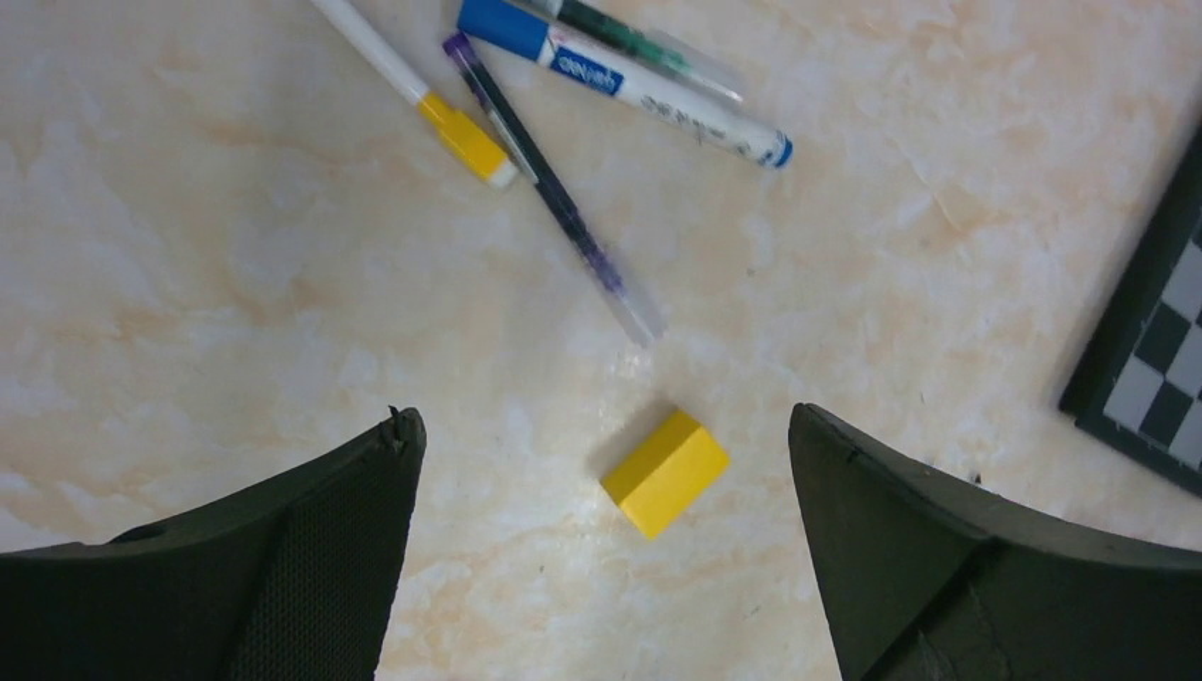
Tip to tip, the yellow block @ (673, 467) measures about 4.8 cm.
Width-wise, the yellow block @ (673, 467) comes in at 3.3 cm.
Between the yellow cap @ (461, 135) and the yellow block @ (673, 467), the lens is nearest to the yellow cap.
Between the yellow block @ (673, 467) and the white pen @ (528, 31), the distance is 17.8 cm.
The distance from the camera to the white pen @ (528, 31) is 21.8 cm.
